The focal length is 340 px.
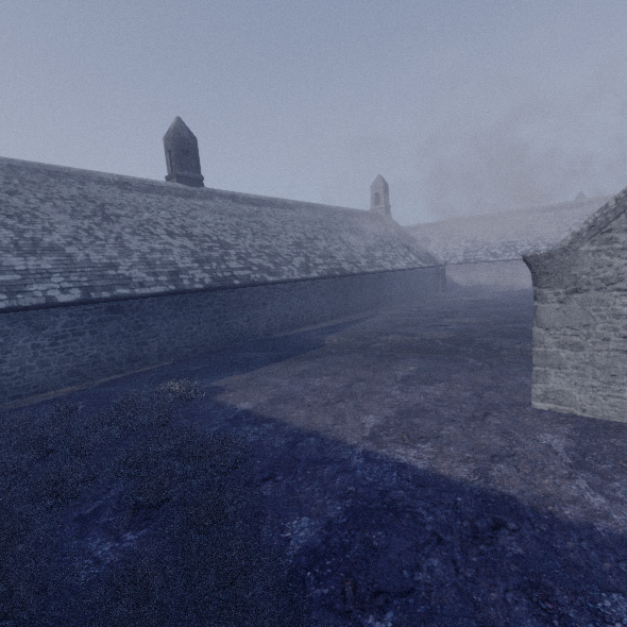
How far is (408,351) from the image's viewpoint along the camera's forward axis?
12.8 metres

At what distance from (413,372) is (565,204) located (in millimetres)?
42257

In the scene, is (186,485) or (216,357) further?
(216,357)

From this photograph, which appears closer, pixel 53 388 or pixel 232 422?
pixel 232 422

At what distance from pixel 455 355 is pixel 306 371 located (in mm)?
5220

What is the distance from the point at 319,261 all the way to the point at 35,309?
49.0ft

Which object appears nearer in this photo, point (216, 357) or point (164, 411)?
point (164, 411)

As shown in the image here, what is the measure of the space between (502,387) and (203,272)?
1297 centimetres

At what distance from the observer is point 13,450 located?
6569 mm

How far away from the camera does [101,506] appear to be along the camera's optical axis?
5.20 metres

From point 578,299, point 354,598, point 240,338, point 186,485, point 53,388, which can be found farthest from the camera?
point 240,338

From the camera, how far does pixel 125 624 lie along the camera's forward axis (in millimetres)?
2957

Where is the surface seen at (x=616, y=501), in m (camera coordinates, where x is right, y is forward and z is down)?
(4.01, 4.32, 2.48)

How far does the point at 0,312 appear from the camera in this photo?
10.4m

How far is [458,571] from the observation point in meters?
3.54

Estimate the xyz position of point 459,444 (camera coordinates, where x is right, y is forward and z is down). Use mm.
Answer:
(2642, 6010, 2371)

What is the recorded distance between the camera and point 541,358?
6.97m

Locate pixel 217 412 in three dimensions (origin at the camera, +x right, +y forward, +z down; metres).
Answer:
(-2.37, 8.43, 2.46)

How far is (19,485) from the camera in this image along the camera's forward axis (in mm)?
5643

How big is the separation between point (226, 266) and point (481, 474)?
48.3 ft

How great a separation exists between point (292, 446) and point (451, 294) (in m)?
29.5

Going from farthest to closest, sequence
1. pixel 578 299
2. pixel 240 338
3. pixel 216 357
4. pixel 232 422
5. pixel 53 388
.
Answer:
pixel 240 338, pixel 216 357, pixel 53 388, pixel 232 422, pixel 578 299

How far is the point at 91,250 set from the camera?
13735 millimetres
